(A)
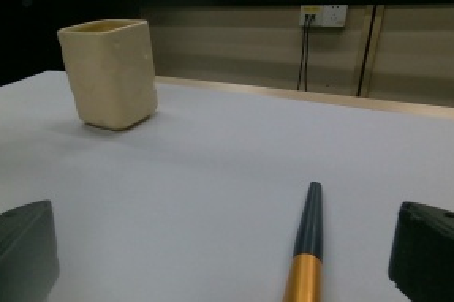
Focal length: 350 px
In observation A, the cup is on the left.
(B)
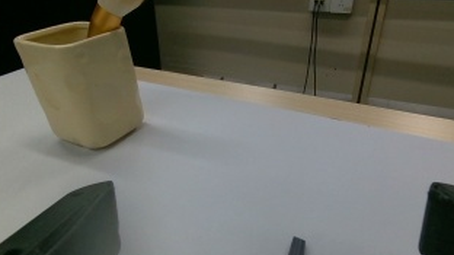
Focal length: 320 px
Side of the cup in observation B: left.
